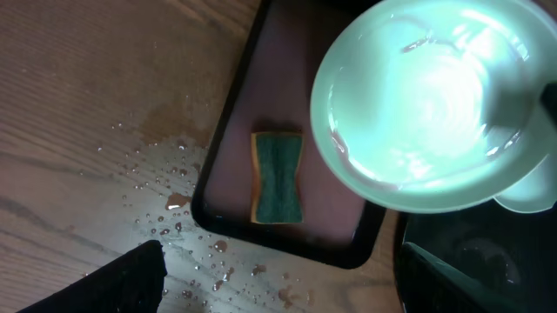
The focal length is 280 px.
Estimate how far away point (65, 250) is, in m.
0.273
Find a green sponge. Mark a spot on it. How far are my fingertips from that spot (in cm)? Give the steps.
Where the fingertips would meet: at (278, 256), depth ≈ 9.5 cm
Green sponge: at (275, 146), depth ≈ 27.8 cm
Forward = object depth − fingertip depth = 27.8 − 9.5 = 18.3 cm
Right of the fingertips ≈ -0.4 cm
Down from the fingertips ≈ -4.4 cm
Distance = √(forward² + right² + down²) = √(18.3² + (-0.4)² + (-4.4)²) = 18.8 cm
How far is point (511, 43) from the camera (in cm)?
20.3
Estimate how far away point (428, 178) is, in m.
0.237
